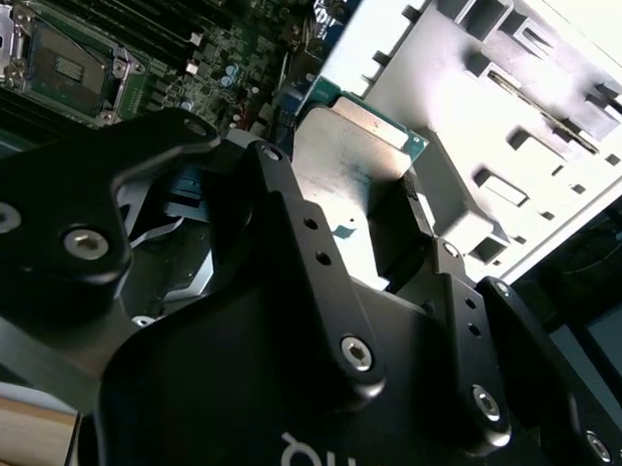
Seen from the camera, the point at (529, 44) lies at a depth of 29.9 centimeters.
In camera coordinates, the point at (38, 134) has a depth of 34.8 centimeters.
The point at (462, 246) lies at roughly 26.8 centimeters from the camera.
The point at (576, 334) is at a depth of 135.2 centimeters.
